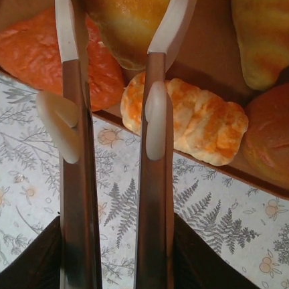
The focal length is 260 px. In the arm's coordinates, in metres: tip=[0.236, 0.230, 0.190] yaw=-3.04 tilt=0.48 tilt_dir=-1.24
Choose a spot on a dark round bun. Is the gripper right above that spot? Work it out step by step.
Dark round bun: at (286, 134)
Going straight down, the gripper lands at: (115, 226)
Gap right in the picture: about 0.126 m
Gap up in the picture: about 0.034 m
Picture right, in the arm's axes = (cos(yaw), sin(yaw)) = (cos(-3.04), sin(-3.04)) = (-0.995, -0.101)
Picture up, in the arm's axes = (-sin(yaw), cos(yaw)) = (0.101, -0.995)
Move = gap right * picture right + gap up * picture up = 0.126 * (-0.995, -0.101) + 0.034 * (0.101, -0.995) = (-0.122, -0.047) m
New position = tip + move = (0.236, 0.230) + (-0.122, -0.047) = (0.114, 0.183) m
Distance to move = sqrt((-0.122)^2 + (-0.047)^2) = 0.131 m
Lined up (within 0.02 m)? 0.131 >= 0.02, so no
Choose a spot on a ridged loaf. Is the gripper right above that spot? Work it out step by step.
Ridged loaf: at (196, 117)
Going straight down, the gripper lands at: (115, 226)
Gap right in the picture: about 0.055 m
Gap up in the picture: about 0.050 m
Picture right, in the arm's axes = (cos(yaw), sin(yaw)) = (cos(-3.04), sin(-3.04)) = (-0.995, -0.101)
Picture up, in the arm's axes = (-sin(yaw), cos(yaw)) = (0.101, -0.995)
Move = gap right * picture right + gap up * picture up = 0.055 * (-0.995, -0.101) + 0.050 * (0.101, -0.995) = (-0.050, -0.055) m
New position = tip + move = (0.236, 0.230) + (-0.050, -0.055) = (0.186, 0.175) m
Distance to move = sqrt((-0.050)^2 + (-0.055)^2) = 0.074 m
Lined up (within 0.02 m)? 0.074 >= 0.02, so no
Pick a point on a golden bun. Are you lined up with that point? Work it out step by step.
Golden bun: at (126, 23)
Going straight down, the gripper lands at: (115, 226)
Gap right in the picture: about 0.004 m
Gap up in the picture: about 0.085 m
Picture right, in the arm's axes = (cos(yaw), sin(yaw)) = (cos(-3.04), sin(-3.04)) = (-0.995, -0.101)
Picture up, in the arm's axes = (-sin(yaw), cos(yaw)) = (0.101, -0.995)
Move = gap right * picture right + gap up * picture up = 0.004 * (-0.995, -0.101) + 0.085 * (0.101, -0.995) = (0.005, -0.085) m
New position = tip + move = (0.236, 0.230) + (0.005, -0.085) = (0.241, 0.145) m
Distance to move = sqrt(0.005^2 + (-0.085)^2) = 0.085 m
Lined up (within 0.02 m)? 0.085 >= 0.02, so no
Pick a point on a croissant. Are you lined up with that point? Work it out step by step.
Croissant: at (269, 23)
Going straight down, the gripper lands at: (115, 226)
Gap right in the picture: about 0.116 m
Gap up in the picture: about 0.126 m
Picture right, in the arm's axes = (cos(yaw), sin(yaw)) = (cos(-3.04), sin(-3.04)) = (-0.995, -0.101)
Picture up, in the arm's axes = (-sin(yaw), cos(yaw)) = (0.101, -0.995)
Move = gap right * picture right + gap up * picture up = 0.116 * (-0.995, -0.101) + 0.126 * (0.101, -0.995) = (-0.103, -0.137) m
New position = tip + move = (0.236, 0.230) + (-0.103, -0.137) = (0.133, 0.093) m
Distance to move = sqrt((-0.103)^2 + (-0.137)^2) = 0.171 m
Lined up (within 0.02 m)? 0.171 >= 0.02, so no
